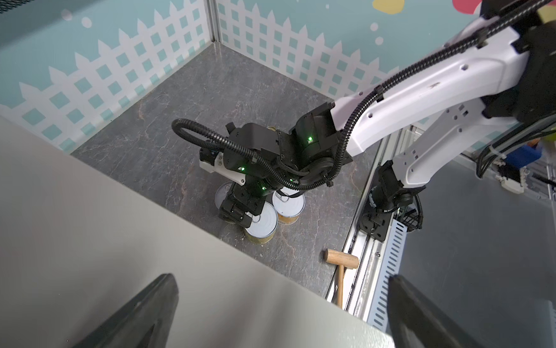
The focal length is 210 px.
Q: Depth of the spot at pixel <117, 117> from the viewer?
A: It's roughly 61.2 centimeters from the lens.
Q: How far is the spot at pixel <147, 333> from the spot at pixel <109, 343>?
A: I'd say 2.1 centimeters.
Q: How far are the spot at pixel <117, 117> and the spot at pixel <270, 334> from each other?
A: About 70.6 centimeters, straight-line.
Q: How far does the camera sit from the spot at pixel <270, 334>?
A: That's 13.2 centimeters.
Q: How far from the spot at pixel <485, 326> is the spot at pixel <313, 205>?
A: Best guess: 43.1 centimeters.
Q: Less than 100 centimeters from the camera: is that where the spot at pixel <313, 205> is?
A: Yes
